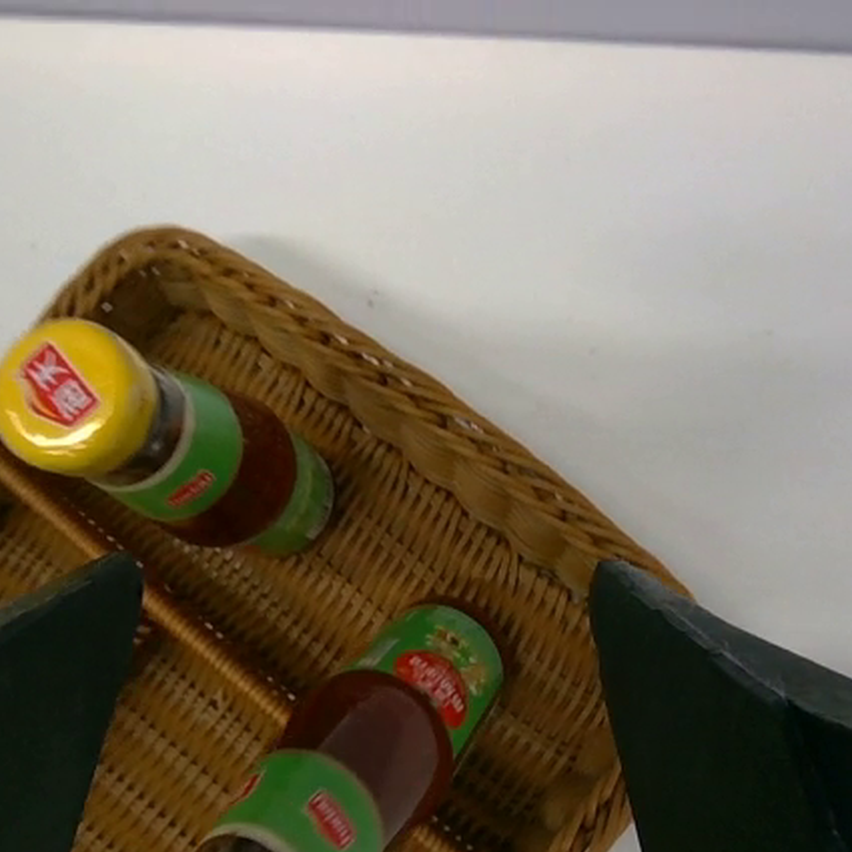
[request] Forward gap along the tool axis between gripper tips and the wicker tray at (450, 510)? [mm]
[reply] 128mm.
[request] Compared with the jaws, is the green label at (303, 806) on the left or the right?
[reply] Left.
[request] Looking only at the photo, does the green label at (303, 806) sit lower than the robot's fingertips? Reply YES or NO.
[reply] YES.
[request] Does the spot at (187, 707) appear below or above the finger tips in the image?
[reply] Below.
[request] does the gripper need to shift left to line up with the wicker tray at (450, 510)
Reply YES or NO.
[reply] NO.
